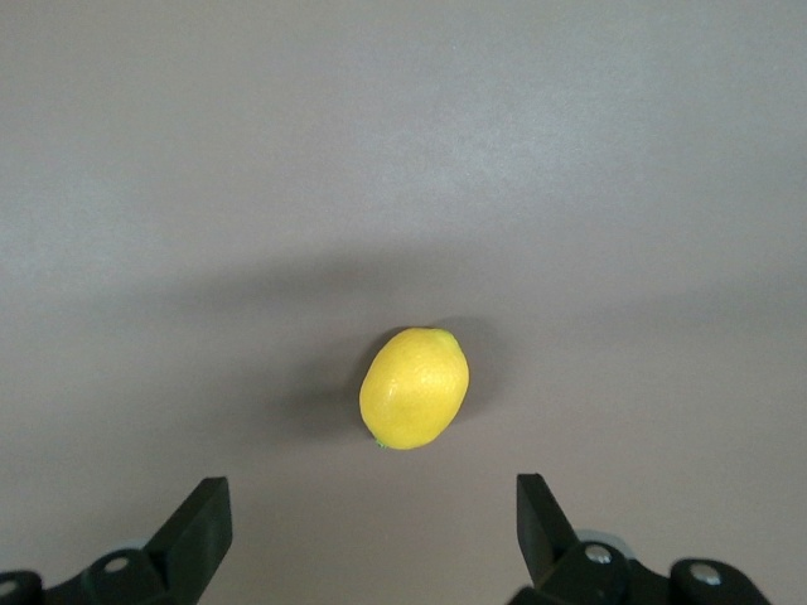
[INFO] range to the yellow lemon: 0.30 m
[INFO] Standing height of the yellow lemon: 0.05 m
